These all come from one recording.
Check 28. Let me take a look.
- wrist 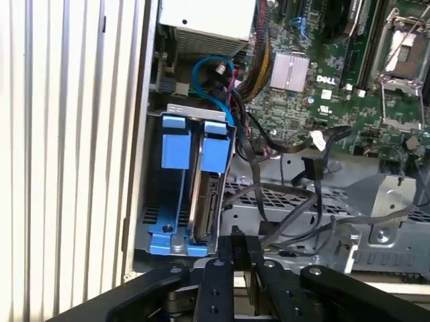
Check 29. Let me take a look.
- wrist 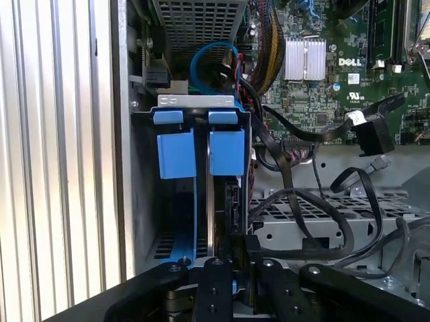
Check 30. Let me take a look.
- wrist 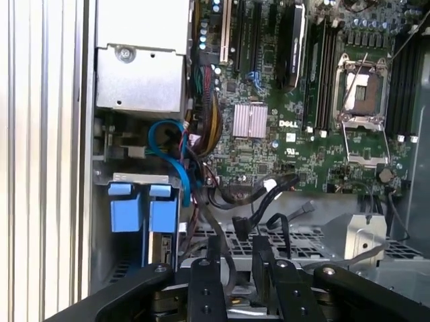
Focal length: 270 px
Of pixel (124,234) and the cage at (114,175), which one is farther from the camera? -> pixel (124,234)
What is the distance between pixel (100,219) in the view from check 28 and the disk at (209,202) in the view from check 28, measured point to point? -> Close to 221mm.
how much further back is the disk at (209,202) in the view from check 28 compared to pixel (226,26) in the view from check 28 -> Approximately 42mm.
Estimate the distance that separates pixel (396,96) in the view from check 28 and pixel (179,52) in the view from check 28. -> 304mm
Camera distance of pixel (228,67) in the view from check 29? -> About 216mm from the camera.
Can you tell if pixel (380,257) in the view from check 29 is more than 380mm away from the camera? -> No
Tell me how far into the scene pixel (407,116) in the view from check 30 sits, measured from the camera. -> Maybe 369mm.
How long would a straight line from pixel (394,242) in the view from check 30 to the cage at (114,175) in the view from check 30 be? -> I'd say 382mm.
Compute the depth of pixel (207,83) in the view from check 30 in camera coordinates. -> It's about 268mm away.
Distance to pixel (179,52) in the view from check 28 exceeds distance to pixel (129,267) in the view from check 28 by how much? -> It's 45mm deeper.
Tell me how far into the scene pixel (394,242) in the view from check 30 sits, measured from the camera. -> Pixel (394,242) in the view from check 30 sits about 369mm away.
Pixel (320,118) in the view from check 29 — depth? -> Somewhere near 295mm.
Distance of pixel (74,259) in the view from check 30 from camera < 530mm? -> Yes
